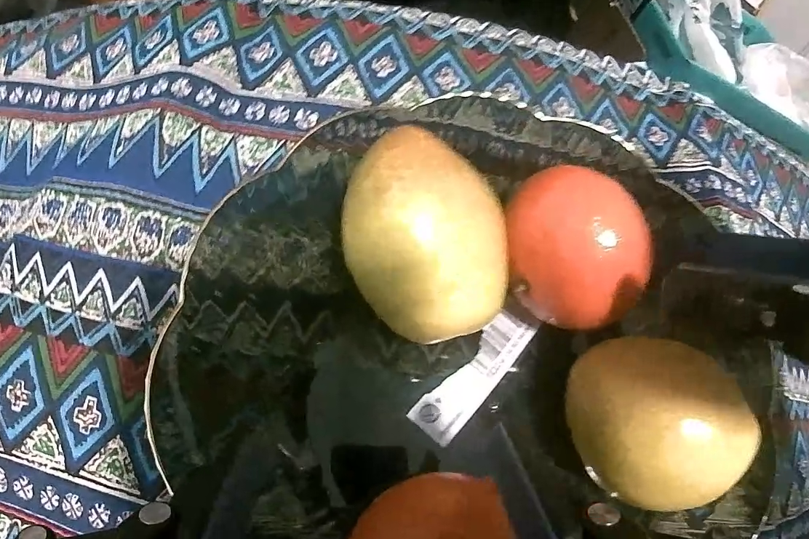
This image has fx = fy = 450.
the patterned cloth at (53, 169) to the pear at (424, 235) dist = 7.6 inches
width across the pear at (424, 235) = 2.3 inches
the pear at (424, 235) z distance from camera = 5.5 inches
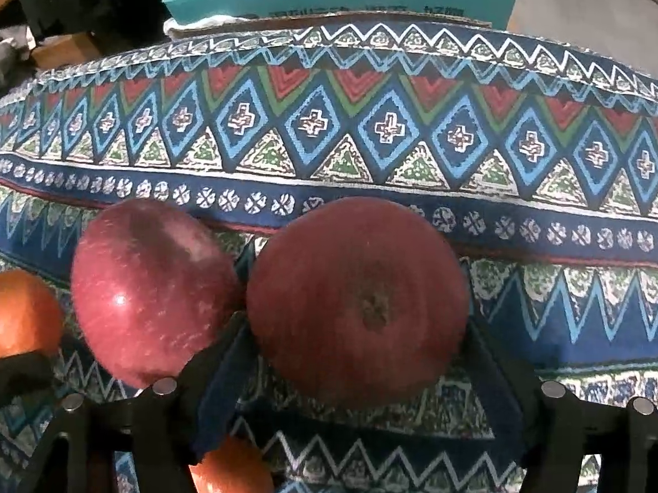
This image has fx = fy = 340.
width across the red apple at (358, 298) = 2.5 inches
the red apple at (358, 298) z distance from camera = 3.3 inches
